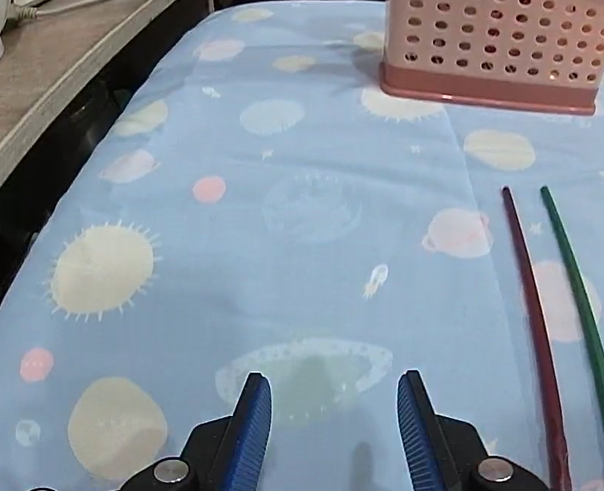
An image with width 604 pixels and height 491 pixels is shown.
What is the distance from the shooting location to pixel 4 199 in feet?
1.572

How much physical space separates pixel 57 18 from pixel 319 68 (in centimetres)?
25.7

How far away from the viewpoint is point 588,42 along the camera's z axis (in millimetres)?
271

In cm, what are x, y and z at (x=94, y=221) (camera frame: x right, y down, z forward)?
(-12.6, -1.5, 25.6)

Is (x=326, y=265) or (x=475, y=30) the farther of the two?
(x=475, y=30)

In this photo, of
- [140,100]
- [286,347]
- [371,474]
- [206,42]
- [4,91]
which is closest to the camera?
[371,474]

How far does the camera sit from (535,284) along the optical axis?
0.677 ft

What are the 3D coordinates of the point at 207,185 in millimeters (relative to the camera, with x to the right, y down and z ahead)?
(-57, -36, 269)

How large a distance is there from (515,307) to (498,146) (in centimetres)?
12.9

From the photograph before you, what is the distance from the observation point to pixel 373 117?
12.17 inches

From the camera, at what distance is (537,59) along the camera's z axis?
288 mm

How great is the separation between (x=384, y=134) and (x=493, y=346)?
0.162 meters

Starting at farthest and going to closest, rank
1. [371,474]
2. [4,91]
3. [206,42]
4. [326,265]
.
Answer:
1. [206,42]
2. [4,91]
3. [326,265]
4. [371,474]

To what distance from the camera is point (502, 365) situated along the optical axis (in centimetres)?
18.4

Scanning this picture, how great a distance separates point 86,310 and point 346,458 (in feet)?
0.480

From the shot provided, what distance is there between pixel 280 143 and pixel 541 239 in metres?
0.171

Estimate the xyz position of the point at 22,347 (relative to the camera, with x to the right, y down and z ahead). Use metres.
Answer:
(-0.145, 0.051, 0.201)

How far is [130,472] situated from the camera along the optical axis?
0.161m

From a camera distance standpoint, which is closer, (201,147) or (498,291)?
(498,291)

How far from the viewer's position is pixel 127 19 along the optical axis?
31.6 cm

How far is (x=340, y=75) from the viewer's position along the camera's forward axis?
35.2cm

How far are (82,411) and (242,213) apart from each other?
0.134 m

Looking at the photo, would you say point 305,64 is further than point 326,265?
Yes
